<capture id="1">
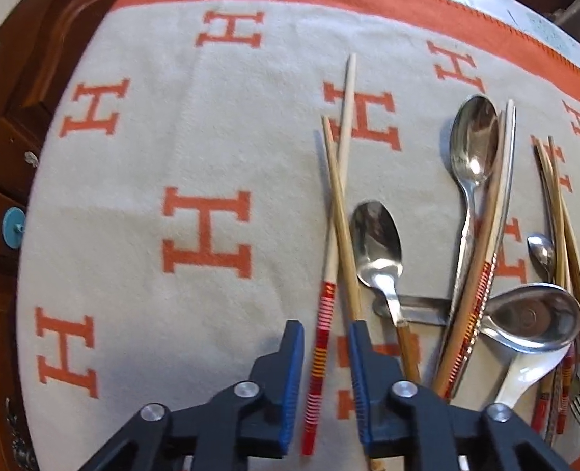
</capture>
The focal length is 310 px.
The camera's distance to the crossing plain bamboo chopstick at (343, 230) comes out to 0.153 meters.
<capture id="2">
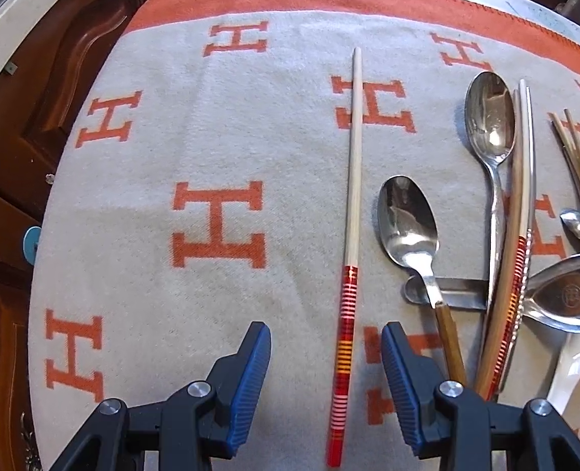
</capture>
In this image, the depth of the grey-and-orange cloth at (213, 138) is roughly 0.165 meters.
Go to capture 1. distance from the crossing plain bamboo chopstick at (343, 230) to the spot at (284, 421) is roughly 0.100 meters
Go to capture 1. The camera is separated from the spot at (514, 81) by 0.204 meters.
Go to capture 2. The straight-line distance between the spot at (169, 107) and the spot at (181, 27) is 0.099 meters.
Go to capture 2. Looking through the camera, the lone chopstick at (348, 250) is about 0.138 meters away.
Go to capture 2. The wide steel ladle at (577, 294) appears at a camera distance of 0.105 meters.
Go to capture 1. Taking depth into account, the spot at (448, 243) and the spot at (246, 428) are 0.146 meters apart.
